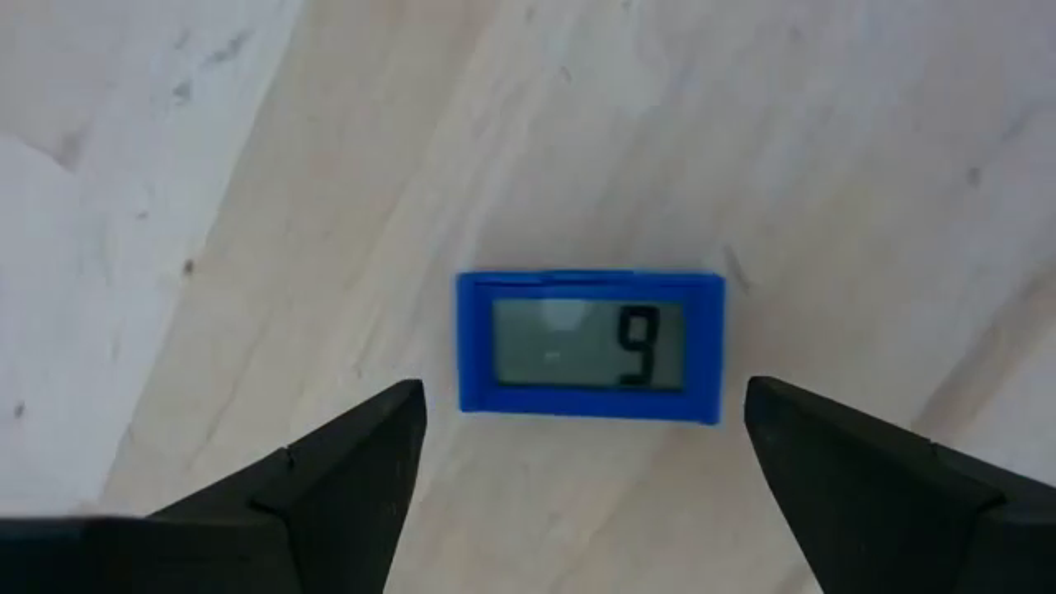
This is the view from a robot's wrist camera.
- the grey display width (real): 4 cm.
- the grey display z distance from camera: 14 cm.
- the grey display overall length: 7 cm.
